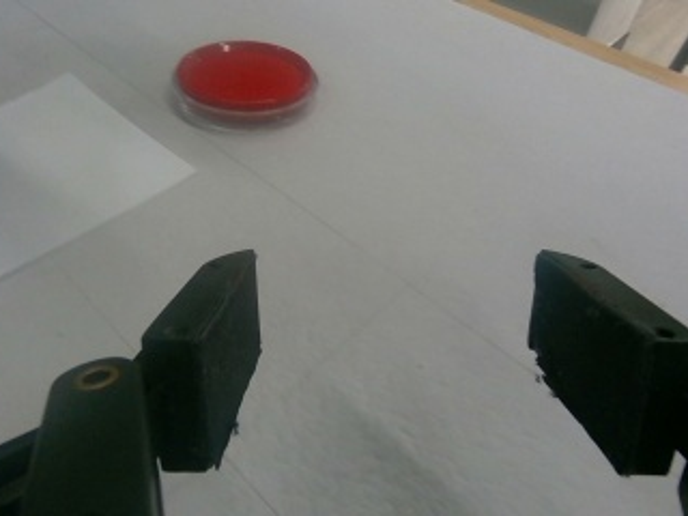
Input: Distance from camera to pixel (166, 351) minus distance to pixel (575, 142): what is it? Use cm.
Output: -20 cm
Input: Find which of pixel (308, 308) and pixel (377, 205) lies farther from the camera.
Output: pixel (377, 205)
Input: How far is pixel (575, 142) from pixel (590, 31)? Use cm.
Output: 149 cm
